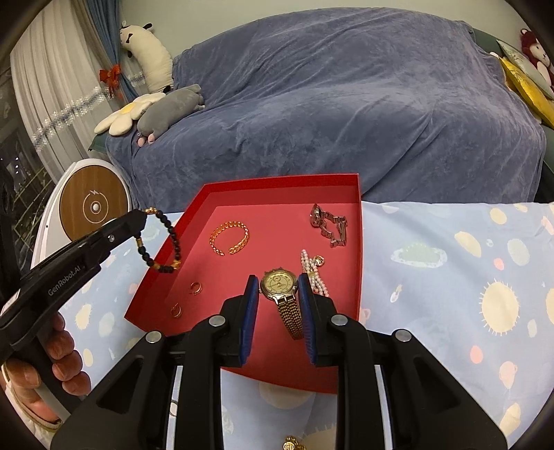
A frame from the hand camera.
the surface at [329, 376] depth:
6 in
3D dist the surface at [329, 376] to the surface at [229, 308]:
5 in
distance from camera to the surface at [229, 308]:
4 in
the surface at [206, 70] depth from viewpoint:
42 in
